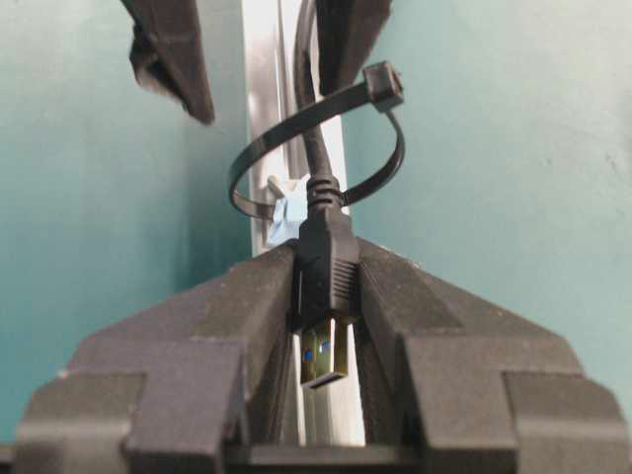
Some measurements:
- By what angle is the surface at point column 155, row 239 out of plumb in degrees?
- ~90°
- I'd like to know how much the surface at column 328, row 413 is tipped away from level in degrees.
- ~4°
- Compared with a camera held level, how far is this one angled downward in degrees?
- ~73°
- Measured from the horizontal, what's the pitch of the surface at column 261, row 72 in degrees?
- ~18°
